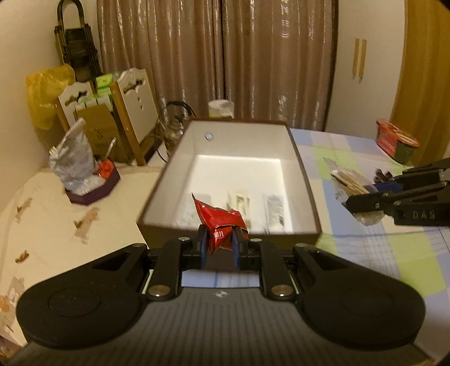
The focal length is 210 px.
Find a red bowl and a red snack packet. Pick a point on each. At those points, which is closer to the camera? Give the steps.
Red bowl: pixel (396, 141), depth ≈ 51.0 cm
Red snack packet: pixel (219, 220), depth ≈ 14.7 cm
Comparison: 14.7 < 51.0
Answer: red snack packet
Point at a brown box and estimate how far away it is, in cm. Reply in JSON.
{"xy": [306, 180], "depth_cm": 32.3}
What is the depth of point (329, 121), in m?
1.414
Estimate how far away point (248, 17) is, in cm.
112.7
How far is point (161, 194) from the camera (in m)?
0.345
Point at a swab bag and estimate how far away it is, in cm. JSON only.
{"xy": [349, 180], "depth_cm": 19.1}
